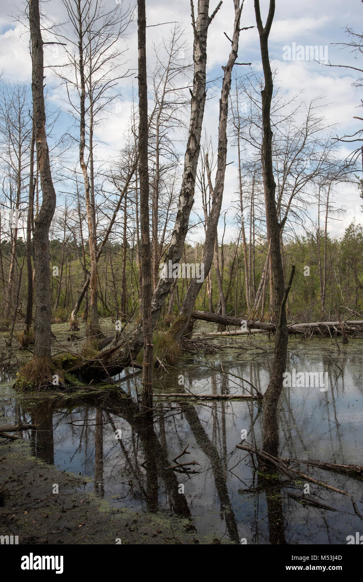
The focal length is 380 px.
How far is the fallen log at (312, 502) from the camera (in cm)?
291.8
